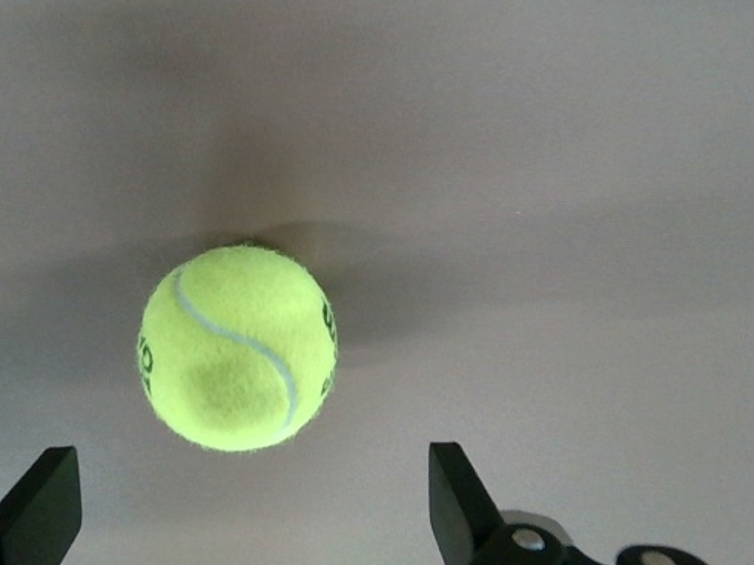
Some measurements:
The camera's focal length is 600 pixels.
### Is the ball within 1.8 inches of the gripper's line of approach? True or false?
True

